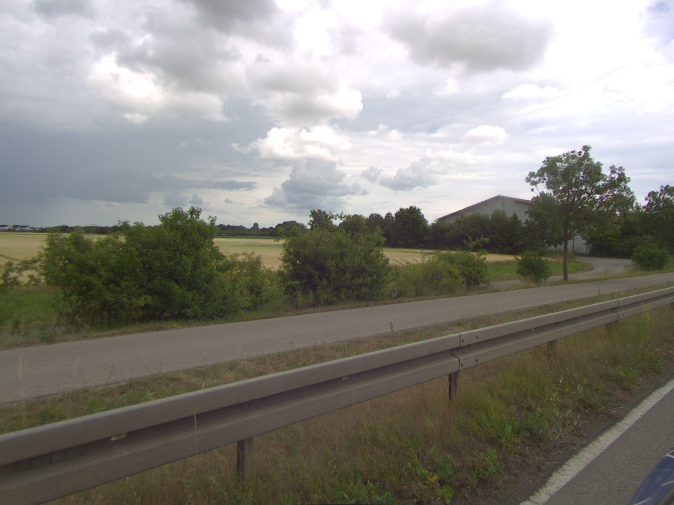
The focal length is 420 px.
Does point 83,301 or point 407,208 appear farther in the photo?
point 407,208

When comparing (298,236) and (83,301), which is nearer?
(83,301)

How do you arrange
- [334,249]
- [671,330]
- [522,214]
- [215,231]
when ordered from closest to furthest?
[671,330] → [215,231] → [334,249] → [522,214]

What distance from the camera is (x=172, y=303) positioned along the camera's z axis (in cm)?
853

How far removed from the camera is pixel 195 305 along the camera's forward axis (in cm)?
871

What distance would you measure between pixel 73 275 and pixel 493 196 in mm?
77021

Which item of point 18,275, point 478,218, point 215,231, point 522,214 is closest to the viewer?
point 18,275

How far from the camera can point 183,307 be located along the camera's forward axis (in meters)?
8.72

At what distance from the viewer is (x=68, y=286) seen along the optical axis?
7.91 meters

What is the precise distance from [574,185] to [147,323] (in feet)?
70.8

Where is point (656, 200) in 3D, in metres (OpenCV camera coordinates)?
(34.98, -5.51, 45.15)

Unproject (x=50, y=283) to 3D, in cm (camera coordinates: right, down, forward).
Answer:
(-517, 54, 763)

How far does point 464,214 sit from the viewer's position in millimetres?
70700

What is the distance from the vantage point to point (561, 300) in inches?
476

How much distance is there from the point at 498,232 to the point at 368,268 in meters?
54.6

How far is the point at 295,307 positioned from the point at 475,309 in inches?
177

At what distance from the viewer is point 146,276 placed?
339 inches

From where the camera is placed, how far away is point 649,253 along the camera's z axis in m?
32.4

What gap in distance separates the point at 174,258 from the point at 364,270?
5.74 m

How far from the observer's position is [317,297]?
11296 mm

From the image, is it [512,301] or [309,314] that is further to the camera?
[512,301]

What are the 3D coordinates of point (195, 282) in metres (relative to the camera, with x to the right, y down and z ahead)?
(-2.93, 0.59, 8.75)

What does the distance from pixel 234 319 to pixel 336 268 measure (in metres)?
3.68
